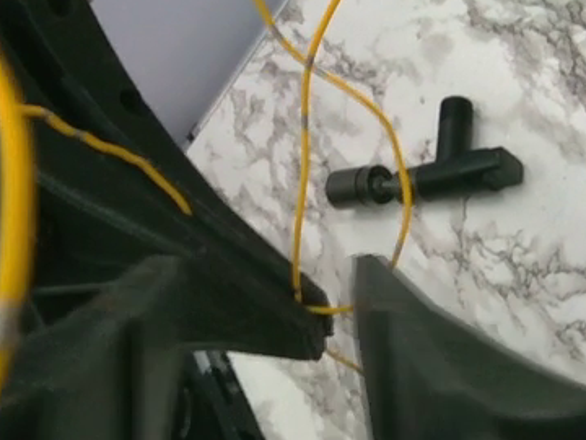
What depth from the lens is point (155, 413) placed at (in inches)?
4.67

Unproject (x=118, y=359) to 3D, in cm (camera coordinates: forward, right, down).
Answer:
(9.4, -2.6, 2.0)

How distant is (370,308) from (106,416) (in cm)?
5.4

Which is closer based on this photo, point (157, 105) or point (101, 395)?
point (101, 395)

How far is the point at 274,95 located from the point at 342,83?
8.7 centimetres

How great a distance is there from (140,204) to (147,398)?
0.060m

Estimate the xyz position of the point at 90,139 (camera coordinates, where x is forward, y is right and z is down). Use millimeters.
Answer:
(163, -52, -21)

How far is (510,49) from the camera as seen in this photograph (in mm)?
386

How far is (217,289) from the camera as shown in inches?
6.46

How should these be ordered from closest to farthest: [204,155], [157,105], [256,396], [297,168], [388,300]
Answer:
[388,300] → [256,396] → [297,168] → [204,155] → [157,105]

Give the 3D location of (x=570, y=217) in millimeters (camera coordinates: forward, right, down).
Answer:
(328, 143, -1)

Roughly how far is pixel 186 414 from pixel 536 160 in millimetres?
309

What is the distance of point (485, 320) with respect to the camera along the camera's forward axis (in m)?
0.346

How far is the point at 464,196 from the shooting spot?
379 millimetres

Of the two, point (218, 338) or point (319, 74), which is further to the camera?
point (319, 74)

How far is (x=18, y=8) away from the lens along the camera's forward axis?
158 millimetres

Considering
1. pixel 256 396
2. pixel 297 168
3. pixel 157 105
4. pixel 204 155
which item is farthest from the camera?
pixel 157 105

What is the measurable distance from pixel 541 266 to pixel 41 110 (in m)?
0.265

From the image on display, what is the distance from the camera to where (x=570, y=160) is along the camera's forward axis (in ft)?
1.105

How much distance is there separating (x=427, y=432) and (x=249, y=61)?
55.7 cm

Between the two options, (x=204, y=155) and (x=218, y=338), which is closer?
(x=218, y=338)

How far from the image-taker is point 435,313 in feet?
0.337

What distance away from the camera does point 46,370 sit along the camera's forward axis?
0.081 meters
